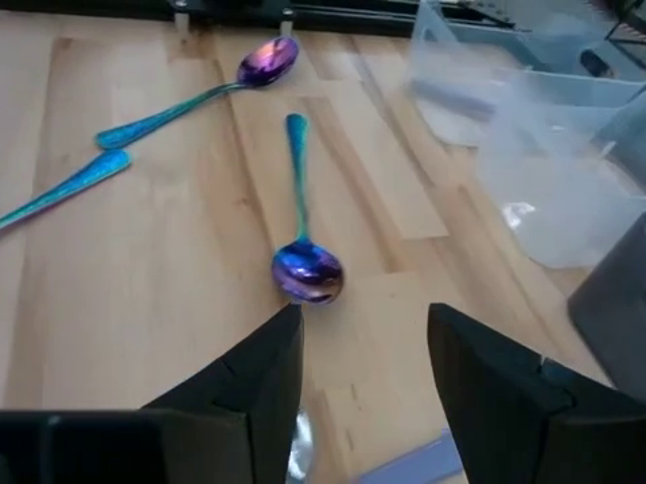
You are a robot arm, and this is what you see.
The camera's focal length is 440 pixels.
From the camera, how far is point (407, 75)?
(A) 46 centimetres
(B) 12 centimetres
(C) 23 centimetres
A
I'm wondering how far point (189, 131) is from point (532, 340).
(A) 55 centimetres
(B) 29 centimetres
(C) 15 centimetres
B
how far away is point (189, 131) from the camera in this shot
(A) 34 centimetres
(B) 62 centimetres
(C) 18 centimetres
A
